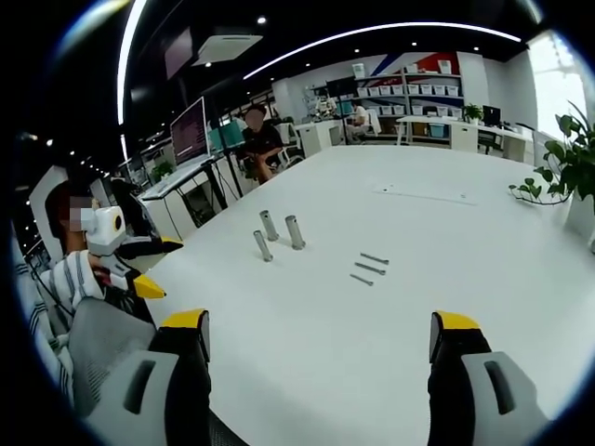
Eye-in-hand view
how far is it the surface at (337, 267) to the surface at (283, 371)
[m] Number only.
0.181
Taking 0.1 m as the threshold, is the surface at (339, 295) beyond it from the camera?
Yes
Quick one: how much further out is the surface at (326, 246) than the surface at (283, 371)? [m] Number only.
0.178
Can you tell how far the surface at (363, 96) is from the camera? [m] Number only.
4.435
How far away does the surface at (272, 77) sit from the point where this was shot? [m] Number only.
4.860
